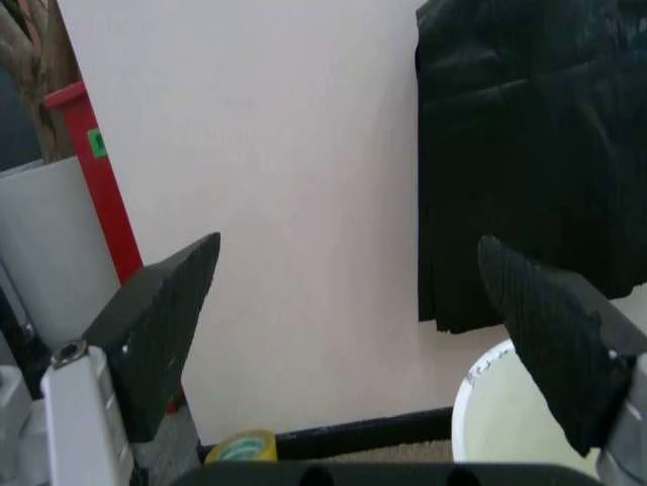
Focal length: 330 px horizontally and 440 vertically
depth of the point at (198, 424) (centimetres): 63
the point at (104, 257) distance from the point at (198, 424) (centimetres): 39
camera range to the point at (246, 180) (centimetres): 50
the point at (246, 180) to the point at (229, 214) straight line (centimetres): 5
point-to-point distance the point at (102, 237)–the point at (266, 450) (centimetres): 54
